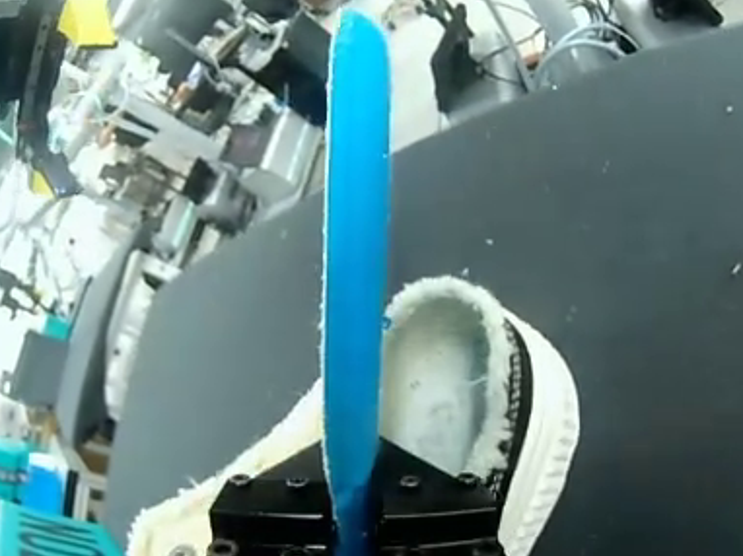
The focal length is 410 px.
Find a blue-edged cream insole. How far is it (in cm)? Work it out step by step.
Location: (351, 265)
Edges: (324, 315), (382, 316)
Size in pixels = √((382 − 324)² + (316 − 315)²) = 58 px
Real size ≈ 1.0 cm
Depth = focal length × real size / size in pixels = 410 × 1.0 / 58 = 7.1 cm
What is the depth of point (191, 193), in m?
2.189
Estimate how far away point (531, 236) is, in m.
0.166
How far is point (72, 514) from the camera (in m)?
0.890
